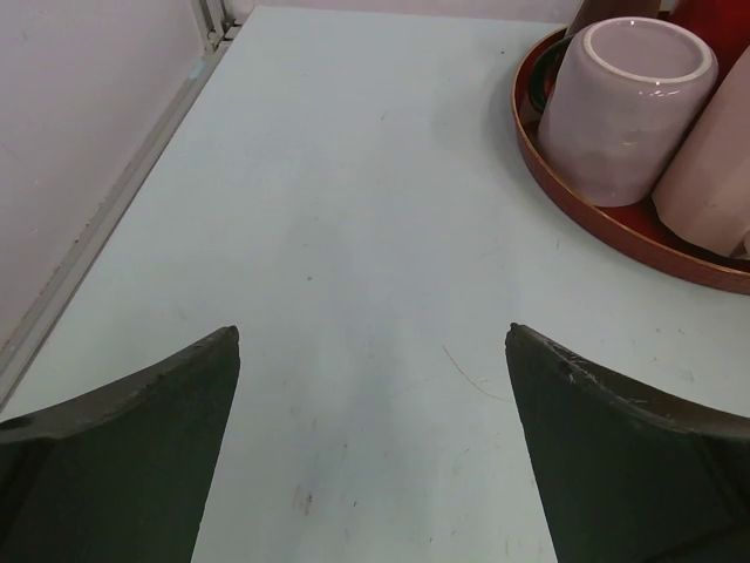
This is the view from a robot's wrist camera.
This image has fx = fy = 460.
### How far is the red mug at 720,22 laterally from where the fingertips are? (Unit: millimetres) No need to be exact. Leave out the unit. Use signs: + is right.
+253

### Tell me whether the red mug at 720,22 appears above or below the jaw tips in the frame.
above

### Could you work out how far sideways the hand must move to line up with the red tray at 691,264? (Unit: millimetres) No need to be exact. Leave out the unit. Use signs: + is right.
+183

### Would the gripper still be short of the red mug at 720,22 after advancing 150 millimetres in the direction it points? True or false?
true

